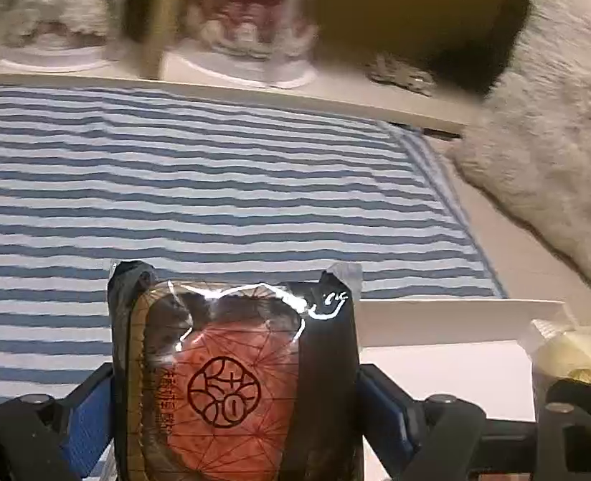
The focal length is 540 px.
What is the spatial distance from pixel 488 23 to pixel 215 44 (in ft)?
1.89

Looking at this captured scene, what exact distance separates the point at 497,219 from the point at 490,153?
0.08 metres

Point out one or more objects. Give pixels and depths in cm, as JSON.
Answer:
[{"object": "white box", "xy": [450, 321], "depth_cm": 42.5}, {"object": "yellow pouch", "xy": [589, 349], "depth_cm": 19.6}, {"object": "shelf", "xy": [69, 77], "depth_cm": 53.2}, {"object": "orange round cake", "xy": [233, 390], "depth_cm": 12.6}]

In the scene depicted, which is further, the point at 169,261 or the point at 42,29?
the point at 42,29

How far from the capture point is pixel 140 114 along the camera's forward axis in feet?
1.72

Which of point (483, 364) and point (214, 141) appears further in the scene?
point (214, 141)

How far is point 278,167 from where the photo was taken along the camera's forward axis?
53.1 cm

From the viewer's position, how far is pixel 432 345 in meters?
0.43

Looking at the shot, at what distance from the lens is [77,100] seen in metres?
0.51

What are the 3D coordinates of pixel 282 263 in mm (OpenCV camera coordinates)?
(-10, 19, 442)

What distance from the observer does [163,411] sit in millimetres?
121

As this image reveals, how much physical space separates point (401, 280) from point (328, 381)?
1.145 feet

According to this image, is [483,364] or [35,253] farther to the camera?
[483,364]

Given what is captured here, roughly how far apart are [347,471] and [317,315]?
0.04 meters

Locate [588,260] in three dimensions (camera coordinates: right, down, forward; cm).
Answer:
(36.7, 2.3, 59.8)

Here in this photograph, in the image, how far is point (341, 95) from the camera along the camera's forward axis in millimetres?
680

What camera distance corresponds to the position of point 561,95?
1.876 feet

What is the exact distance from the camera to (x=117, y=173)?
0.45 metres
